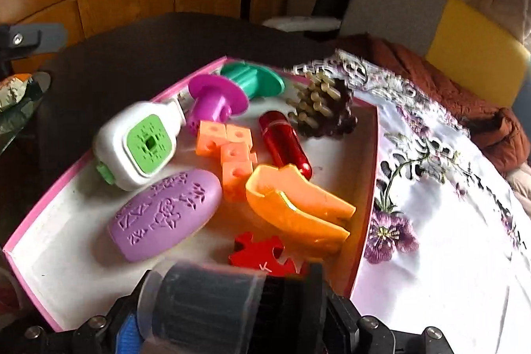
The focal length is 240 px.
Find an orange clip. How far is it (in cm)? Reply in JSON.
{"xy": [296, 209], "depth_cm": 12.6}
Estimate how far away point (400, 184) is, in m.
0.189
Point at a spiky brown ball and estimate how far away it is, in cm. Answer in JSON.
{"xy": [325, 109], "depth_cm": 17.0}
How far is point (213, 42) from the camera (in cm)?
37.1
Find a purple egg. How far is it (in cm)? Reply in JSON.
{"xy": [167, 217], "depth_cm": 12.7}
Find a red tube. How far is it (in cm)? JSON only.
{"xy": [284, 142], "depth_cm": 17.0}
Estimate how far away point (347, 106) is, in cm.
16.6
